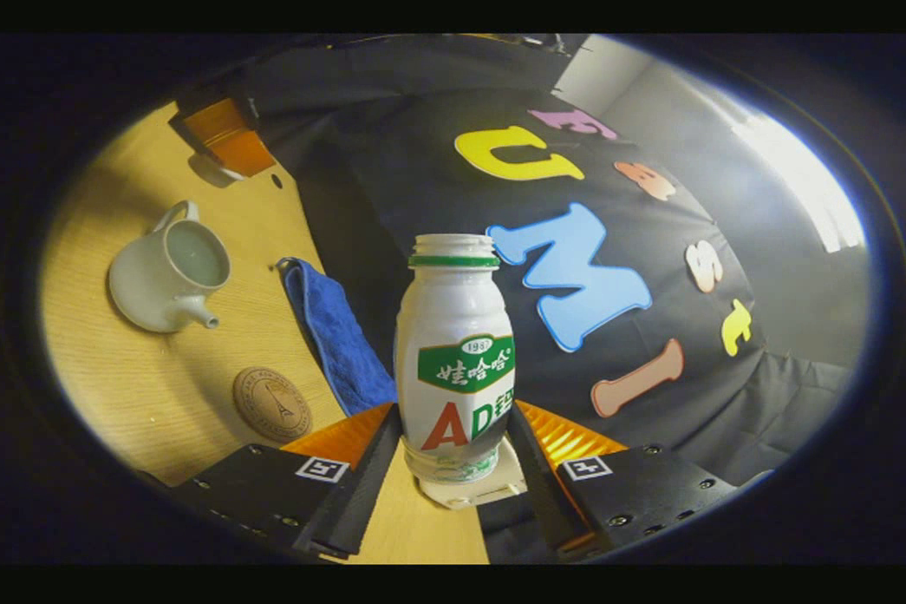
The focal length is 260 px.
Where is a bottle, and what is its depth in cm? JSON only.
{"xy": [453, 344], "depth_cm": 10.3}
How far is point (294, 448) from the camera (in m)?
0.084
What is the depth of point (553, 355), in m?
0.520
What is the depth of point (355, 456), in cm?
8.6
